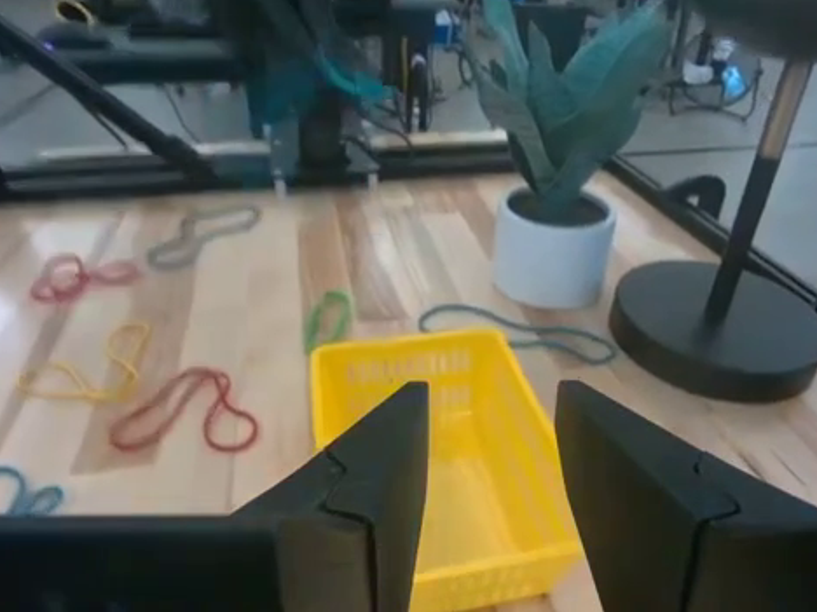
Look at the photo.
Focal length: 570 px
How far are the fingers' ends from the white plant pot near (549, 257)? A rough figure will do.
around 35 cm
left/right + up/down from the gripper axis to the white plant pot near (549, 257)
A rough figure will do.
right: 7 cm and down: 6 cm
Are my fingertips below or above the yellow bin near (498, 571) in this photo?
above
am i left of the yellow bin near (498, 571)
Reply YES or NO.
YES
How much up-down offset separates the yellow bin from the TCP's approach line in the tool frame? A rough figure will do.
down: 13 cm
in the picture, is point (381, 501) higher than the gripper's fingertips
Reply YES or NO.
NO
